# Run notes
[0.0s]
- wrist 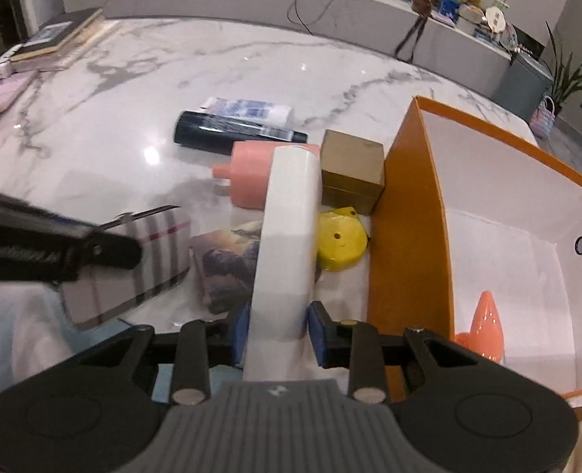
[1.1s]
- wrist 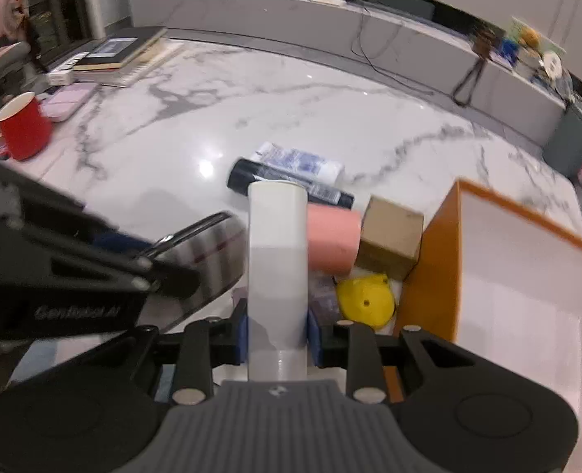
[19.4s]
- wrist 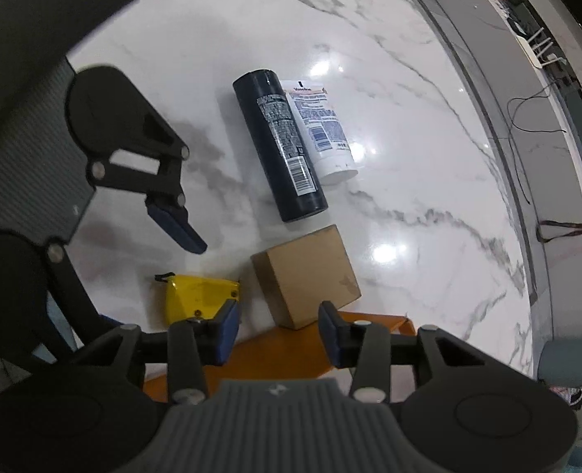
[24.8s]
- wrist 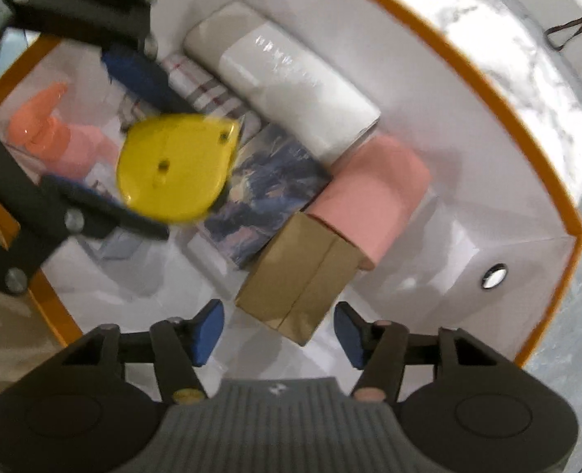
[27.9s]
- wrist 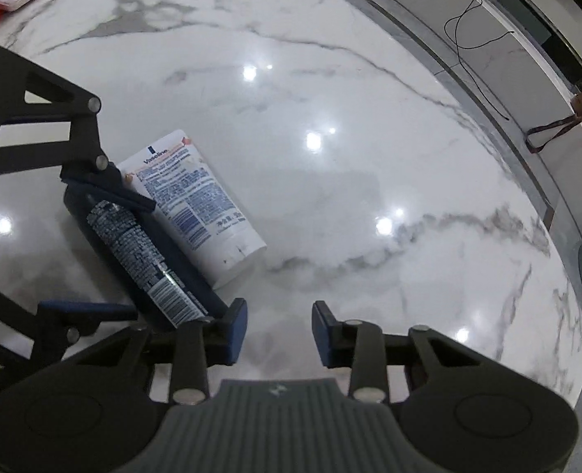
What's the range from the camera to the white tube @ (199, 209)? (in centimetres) From where the picture was taken, the white tube @ (199, 209) is about 18.0 cm away.
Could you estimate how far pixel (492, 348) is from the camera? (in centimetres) From the viewpoint of this photo, pixel (492, 348) is 25.9 cm away.
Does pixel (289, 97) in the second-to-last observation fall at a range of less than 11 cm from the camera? no
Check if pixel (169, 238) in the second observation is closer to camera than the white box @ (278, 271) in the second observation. no
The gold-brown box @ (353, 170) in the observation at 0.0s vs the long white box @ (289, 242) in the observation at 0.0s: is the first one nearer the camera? no
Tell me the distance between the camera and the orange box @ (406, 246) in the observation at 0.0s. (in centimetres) The distance between the camera and the orange box @ (406, 246) in the observation at 0.0s comes out to 19.0 cm.
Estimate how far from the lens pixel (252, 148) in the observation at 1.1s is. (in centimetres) The camera is separated from pixel (252, 148) in the observation at 1.1s by 39.9 cm.
